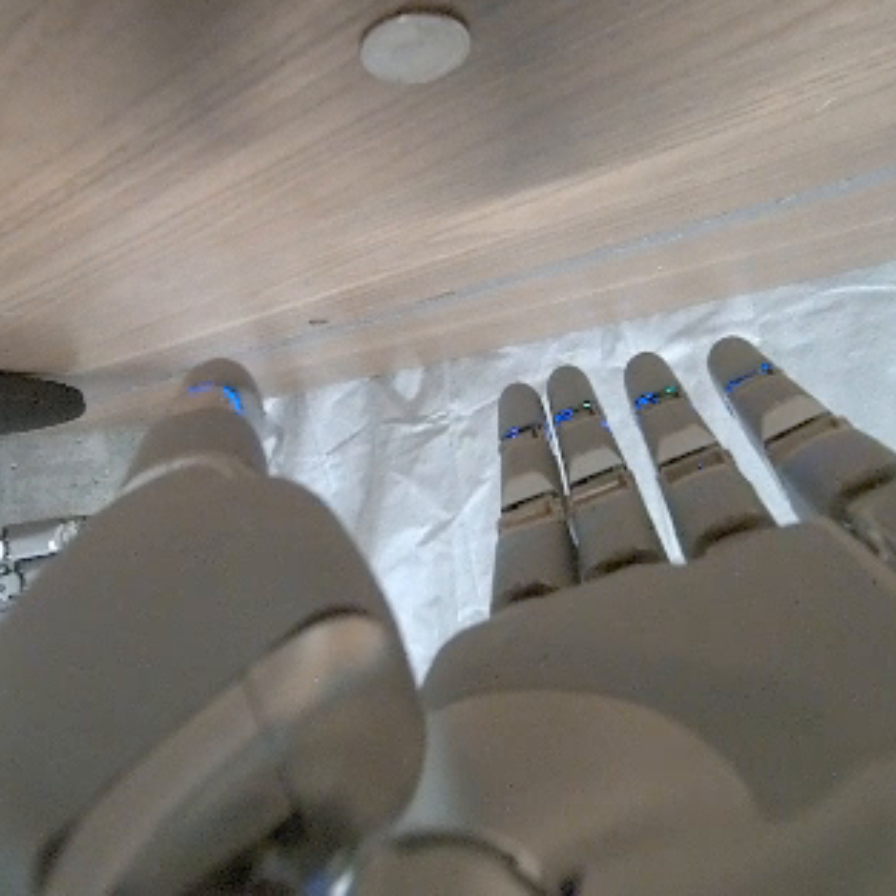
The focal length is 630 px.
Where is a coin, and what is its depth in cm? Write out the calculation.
Location: (413, 47)
Edges: (362, 48), (468, 48)
Apparent size = 468 - 362 = 106 px
Real size ≈ 2.4 cm
Depth = focal length × real size / apparent size = 630 × 2.4 / 106 = 14.3 cm
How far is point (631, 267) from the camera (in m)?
0.381
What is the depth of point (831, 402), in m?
0.513
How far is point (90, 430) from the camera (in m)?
0.968
